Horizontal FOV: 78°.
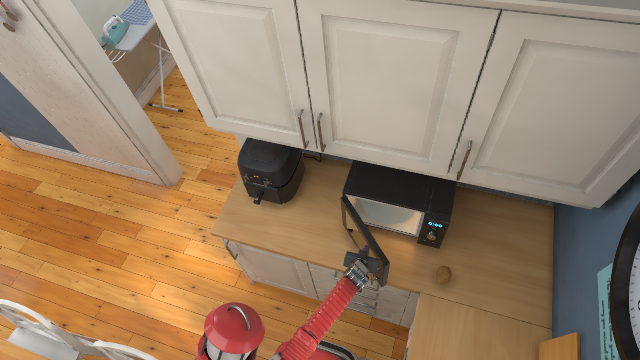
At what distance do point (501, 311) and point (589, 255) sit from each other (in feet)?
1.434

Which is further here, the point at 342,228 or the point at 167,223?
the point at 167,223

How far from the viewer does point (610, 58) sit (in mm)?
962

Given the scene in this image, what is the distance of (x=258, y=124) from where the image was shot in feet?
5.498

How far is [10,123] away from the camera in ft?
11.129

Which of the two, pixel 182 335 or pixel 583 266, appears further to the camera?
pixel 182 335

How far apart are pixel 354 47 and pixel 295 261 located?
1.256 m

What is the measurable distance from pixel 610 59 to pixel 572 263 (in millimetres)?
985

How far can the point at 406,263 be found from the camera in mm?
1886

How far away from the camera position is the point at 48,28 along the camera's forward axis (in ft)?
6.833

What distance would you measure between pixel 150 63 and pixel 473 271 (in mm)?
3576

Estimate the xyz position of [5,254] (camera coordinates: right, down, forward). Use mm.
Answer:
(-2532, 600, 3158)

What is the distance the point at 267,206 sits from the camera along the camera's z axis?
212.9 cm

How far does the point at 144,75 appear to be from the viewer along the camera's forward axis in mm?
3890

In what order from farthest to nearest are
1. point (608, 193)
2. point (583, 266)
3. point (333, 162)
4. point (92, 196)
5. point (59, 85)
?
1. point (92, 196)
2. point (59, 85)
3. point (333, 162)
4. point (583, 266)
5. point (608, 193)

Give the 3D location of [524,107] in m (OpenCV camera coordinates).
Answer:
(0.604, -0.214, 1.158)

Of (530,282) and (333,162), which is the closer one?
(530,282)

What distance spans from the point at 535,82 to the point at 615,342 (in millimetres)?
762

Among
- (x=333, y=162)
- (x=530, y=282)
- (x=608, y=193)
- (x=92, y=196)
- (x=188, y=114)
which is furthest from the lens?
(x=188, y=114)

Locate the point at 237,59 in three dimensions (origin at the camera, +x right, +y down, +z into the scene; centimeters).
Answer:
(-29.0, -42.3, 137.7)

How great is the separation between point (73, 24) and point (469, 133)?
215.7 centimetres

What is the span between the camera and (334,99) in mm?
1398

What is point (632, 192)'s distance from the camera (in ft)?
4.259
